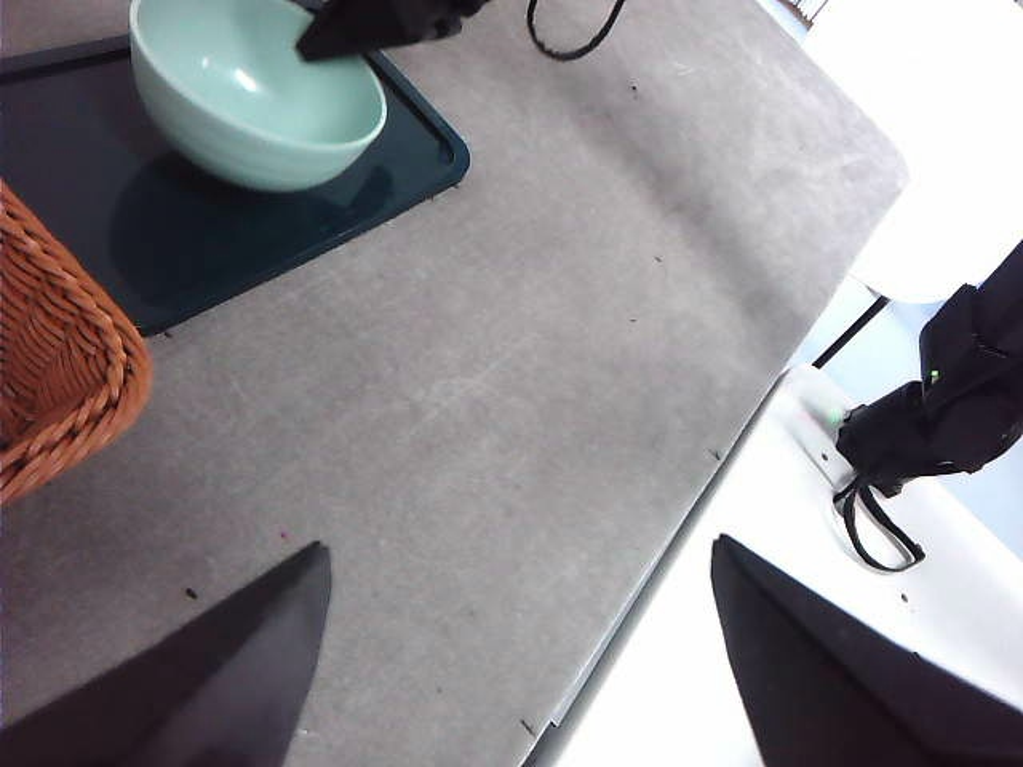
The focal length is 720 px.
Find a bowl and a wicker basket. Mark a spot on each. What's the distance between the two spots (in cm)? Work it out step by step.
Bowl: at (267, 96), depth ≈ 41.2 cm
Wicker basket: at (75, 368), depth ≈ 27.2 cm
Offset in the image plane ≈ 15.8 cm
Depth offset = 41.2 - 27.2 = 14.0 cm
Distance = √(offset in the image plane² + depth offset²) = √(15.8² + 14.0²) = 21.1 cm
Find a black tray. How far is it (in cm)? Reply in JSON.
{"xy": [176, 240], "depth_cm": 36.4}
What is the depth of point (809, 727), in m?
0.09
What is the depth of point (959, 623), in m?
0.51
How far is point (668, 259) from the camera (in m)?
0.56
